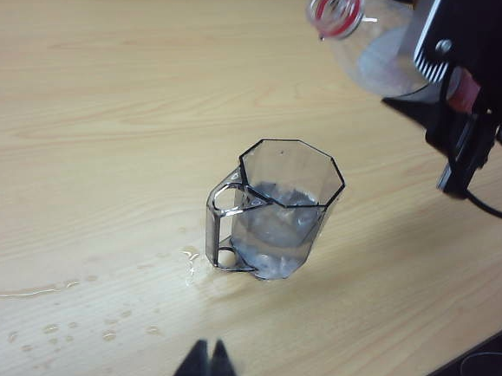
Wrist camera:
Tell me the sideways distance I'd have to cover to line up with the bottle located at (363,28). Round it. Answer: 3 inches right
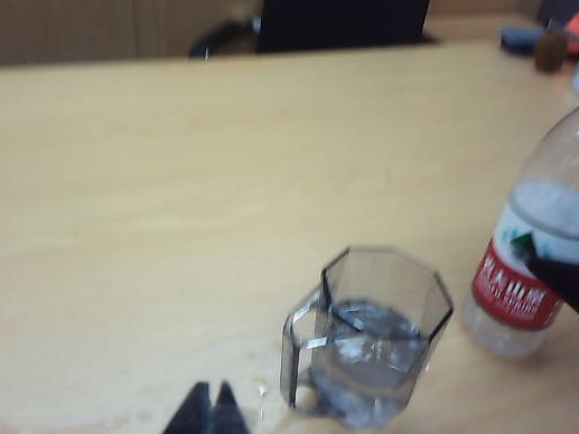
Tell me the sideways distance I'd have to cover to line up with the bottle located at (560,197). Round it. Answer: 8 inches right
